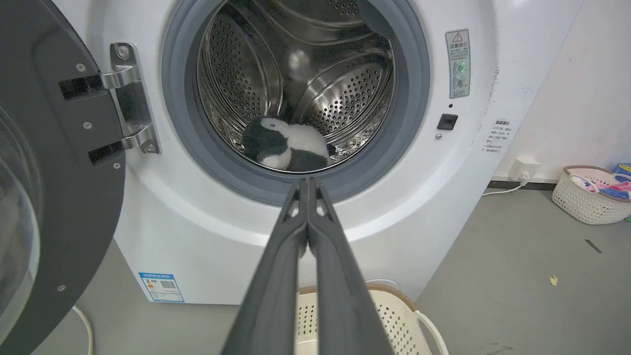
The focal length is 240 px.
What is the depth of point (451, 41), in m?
0.274
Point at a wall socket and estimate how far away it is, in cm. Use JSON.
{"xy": [524, 164], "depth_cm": 97.1}
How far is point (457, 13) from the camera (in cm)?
25.7
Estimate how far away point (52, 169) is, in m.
0.228
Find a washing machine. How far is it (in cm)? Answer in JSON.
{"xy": [141, 78], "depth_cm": 28.3}
